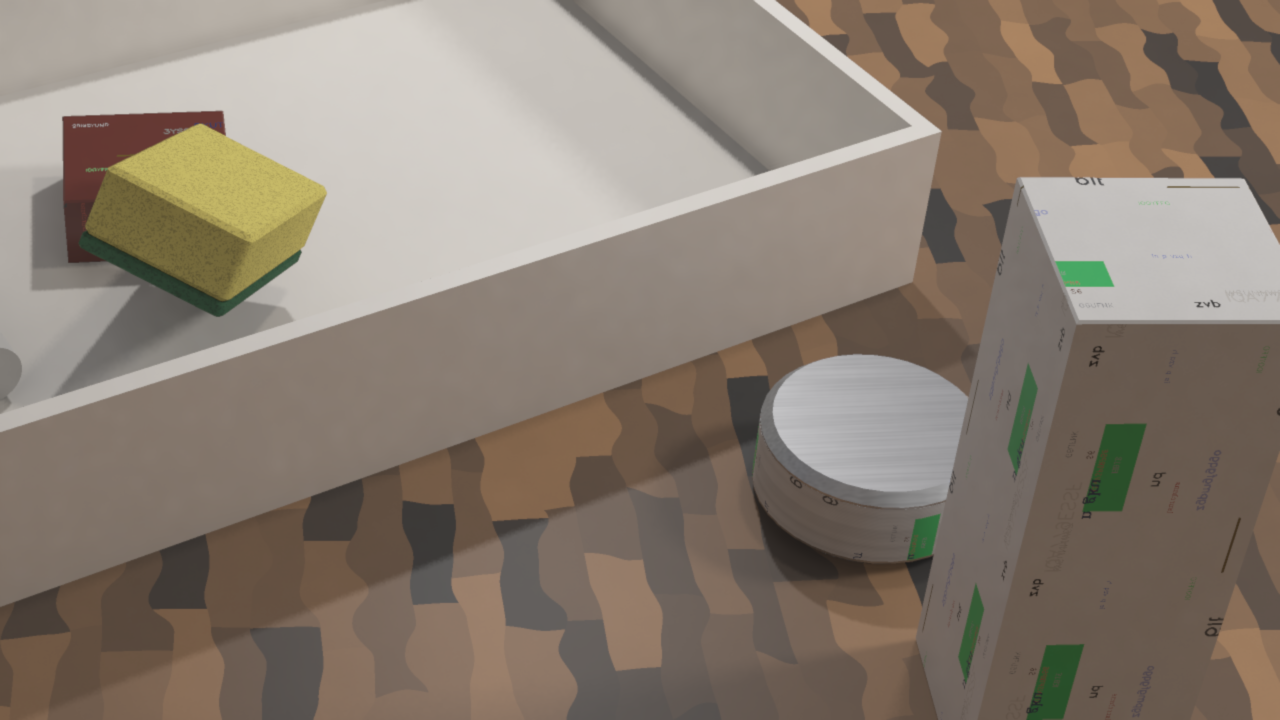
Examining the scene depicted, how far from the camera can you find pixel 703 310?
923 millimetres

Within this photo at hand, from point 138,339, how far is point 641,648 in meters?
0.24

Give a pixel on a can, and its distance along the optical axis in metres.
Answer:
(859, 456), 0.845 metres

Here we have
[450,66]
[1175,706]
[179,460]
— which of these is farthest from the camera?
[450,66]

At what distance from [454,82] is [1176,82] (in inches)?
13.62

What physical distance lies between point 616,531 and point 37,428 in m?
0.21

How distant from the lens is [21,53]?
1030 mm

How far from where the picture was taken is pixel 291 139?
3.375 feet

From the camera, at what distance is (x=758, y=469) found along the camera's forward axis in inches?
34.07

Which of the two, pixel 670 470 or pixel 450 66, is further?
pixel 450 66

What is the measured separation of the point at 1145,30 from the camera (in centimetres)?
117.1

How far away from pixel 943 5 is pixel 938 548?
451mm

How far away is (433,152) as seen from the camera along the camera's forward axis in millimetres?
1030

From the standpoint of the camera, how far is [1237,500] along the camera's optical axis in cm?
69.9

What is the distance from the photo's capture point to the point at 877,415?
864mm

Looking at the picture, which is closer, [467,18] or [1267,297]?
[1267,297]

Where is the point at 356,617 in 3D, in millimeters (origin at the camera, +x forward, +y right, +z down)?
(811, -97, 88)

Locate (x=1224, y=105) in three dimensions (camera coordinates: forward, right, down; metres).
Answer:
(1.122, 0.276, -0.120)
